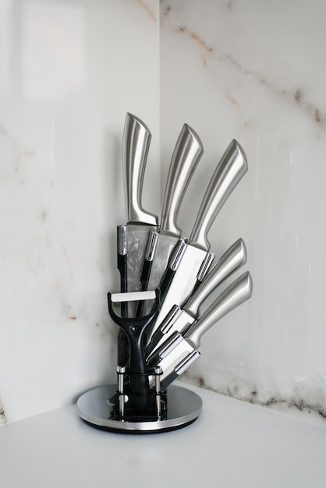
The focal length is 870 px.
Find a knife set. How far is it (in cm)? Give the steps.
Location: (166, 288)
Endpoints: (140, 431), (192, 129)
Apparent size = √((192 − 140)² + (431 − 129)²) = 306 px
Real size ≈ 37.7 cm
Depth = focal length × real size / apparent size = 870 × 37.7 / 306 = 107.2 cm
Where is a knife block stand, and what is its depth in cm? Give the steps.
Location: (150, 402)
Endpoints: (80, 397), (200, 407)
Apparent size = √((200 − 80)² + (407 − 397)²) = 120 px
Real size ≈ 14.2 cm
Depth = focal length × real size / apparent size = 870 × 14.2 / 120 = 103.0 cm
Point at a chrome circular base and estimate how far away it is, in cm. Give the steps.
Location: (174, 417)
Endpoints: (79, 411), (200, 411)
Apparent size = 200 − 79 = 121 px
Real size ≈ 14.5 cm
Depth = focal length × real size / apparent size = 870 × 14.5 / 121 = 104.3 cm
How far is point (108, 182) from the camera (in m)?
1.133
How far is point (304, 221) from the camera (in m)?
1.038
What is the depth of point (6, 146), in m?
1.017
